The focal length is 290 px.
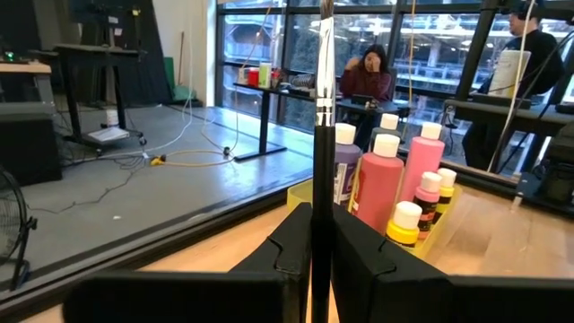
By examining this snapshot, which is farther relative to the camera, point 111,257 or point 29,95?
point 29,95

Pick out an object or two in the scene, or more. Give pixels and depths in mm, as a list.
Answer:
- upright paintbrush [322,135]: 85 mm

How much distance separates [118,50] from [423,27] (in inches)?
123.13

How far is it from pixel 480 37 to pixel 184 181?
2207 millimetres

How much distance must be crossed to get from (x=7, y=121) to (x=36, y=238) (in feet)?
3.018

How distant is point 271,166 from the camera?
118.49 inches

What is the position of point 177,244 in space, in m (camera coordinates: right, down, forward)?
(-0.141, 0.100, 0.361)

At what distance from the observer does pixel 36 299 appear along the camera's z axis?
26.4 centimetres

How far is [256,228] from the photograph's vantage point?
42.5 cm

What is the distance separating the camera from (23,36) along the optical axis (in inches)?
122.39

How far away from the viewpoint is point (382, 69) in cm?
249.4

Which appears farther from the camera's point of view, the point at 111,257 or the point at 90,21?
the point at 90,21

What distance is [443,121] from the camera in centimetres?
117.6

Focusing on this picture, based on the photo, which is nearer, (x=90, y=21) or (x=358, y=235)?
(x=358, y=235)

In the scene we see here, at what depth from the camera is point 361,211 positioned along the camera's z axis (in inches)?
14.05

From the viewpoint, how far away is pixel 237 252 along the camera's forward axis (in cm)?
37.1

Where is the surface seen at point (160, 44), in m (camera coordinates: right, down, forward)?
(-2.109, -1.953, 4.689)

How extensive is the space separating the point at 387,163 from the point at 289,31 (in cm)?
422.7
